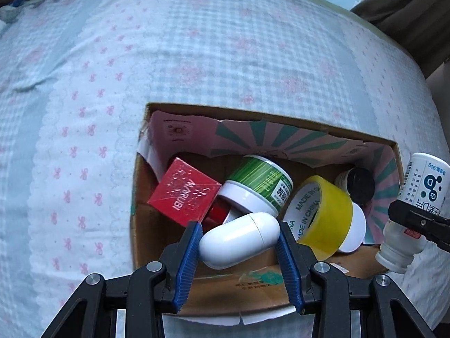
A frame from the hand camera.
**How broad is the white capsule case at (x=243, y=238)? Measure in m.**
0.020

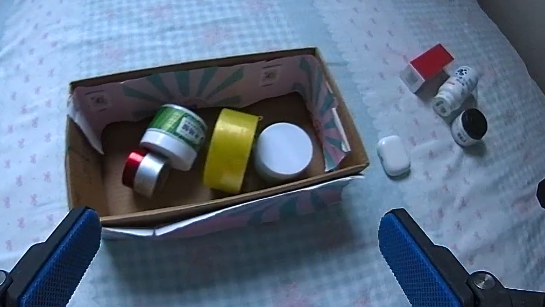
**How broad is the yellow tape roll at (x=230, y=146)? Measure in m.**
0.042

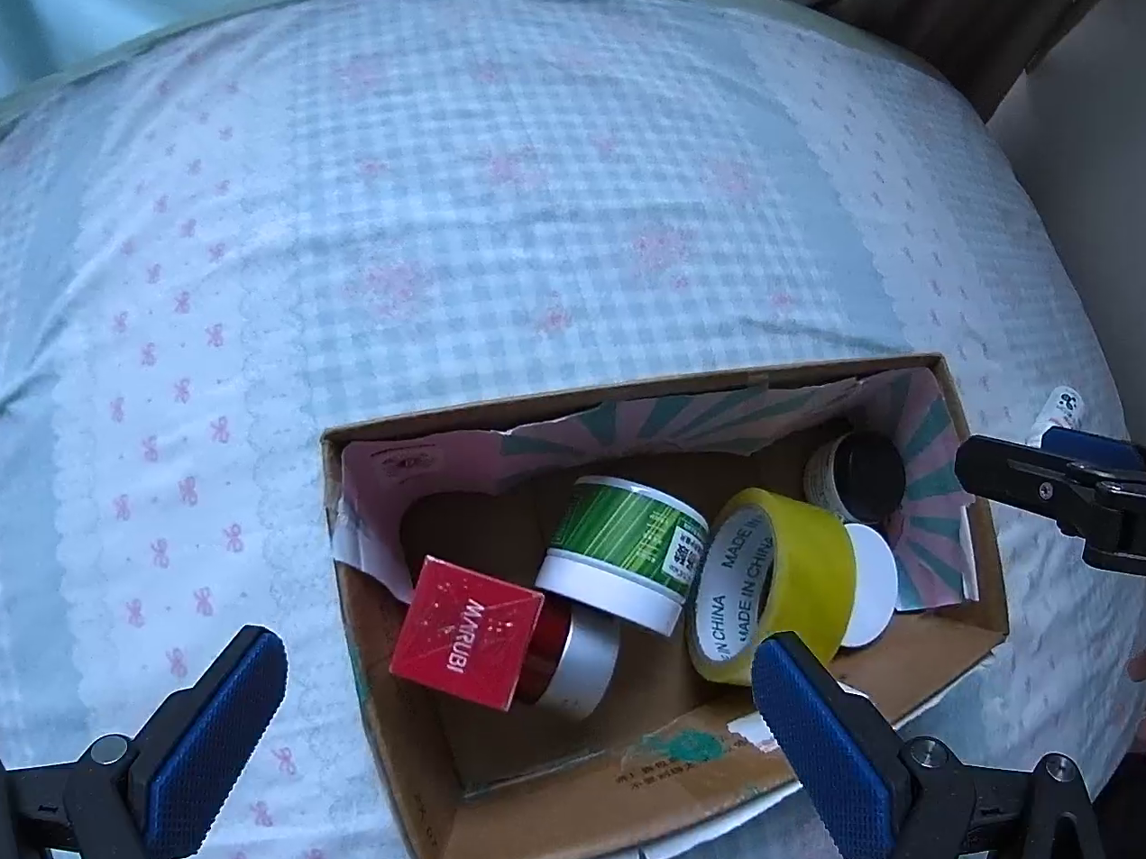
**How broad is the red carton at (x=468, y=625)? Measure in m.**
0.040

